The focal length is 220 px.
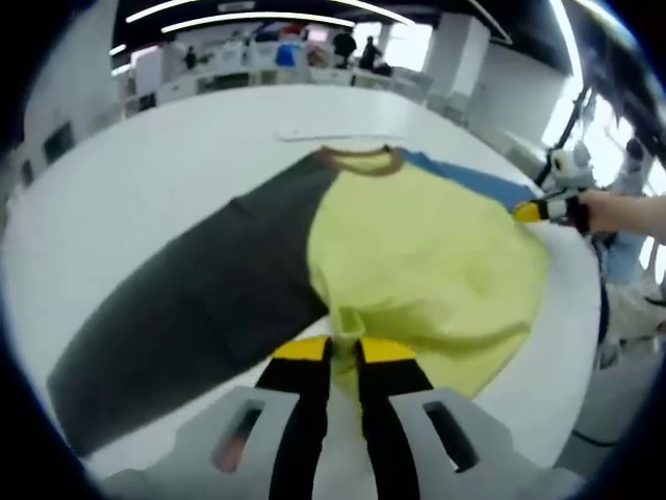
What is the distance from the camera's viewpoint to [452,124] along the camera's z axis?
69.8 centimetres

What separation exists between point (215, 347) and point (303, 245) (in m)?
0.11

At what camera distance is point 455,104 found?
107.67 inches

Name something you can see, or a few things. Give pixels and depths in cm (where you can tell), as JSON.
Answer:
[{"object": "garment", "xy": [416, 260], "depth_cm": 18.8}, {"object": "white desk", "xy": [135, 177]}]

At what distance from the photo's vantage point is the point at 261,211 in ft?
0.66

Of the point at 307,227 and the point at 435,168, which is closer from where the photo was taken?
the point at 307,227

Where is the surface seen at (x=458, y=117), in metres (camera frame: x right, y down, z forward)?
(1.730, -1.868, 2.555)

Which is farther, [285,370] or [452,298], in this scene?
[452,298]

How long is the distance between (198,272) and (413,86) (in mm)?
2740

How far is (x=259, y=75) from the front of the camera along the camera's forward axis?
2.02m

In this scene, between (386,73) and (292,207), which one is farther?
(386,73)

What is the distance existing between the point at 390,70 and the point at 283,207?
2.85 metres

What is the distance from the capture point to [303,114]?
0.43 metres

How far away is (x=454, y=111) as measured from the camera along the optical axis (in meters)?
2.56

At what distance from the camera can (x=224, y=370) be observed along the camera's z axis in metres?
0.11

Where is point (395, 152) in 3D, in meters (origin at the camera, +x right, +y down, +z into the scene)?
(0.089, -0.148, 0.333)

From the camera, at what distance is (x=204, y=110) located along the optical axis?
41.7 centimetres

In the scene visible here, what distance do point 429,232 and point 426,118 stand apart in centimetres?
63.5
